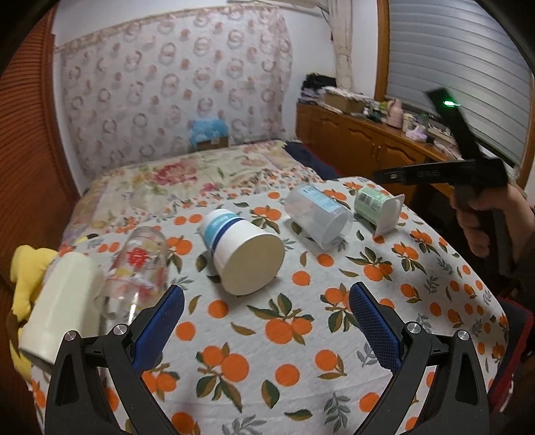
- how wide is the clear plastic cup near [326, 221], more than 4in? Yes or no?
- no
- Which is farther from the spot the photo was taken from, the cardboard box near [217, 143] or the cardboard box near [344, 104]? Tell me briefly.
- The cardboard box near [217, 143] is further.
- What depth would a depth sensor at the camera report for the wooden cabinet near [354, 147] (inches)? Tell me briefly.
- Around 57.3in.
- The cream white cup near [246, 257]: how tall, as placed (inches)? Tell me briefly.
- Its top is 2.7in up.
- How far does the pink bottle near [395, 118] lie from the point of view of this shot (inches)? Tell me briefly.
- Estimated at 48.5in.
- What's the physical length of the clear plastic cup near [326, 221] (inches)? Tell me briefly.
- My estimate is 3.8in.
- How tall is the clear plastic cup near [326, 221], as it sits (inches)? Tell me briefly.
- It stands 2.2in high.
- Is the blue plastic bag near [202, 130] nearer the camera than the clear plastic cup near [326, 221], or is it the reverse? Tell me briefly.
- The clear plastic cup is closest.
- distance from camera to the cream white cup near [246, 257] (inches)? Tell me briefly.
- That's 7.1in.
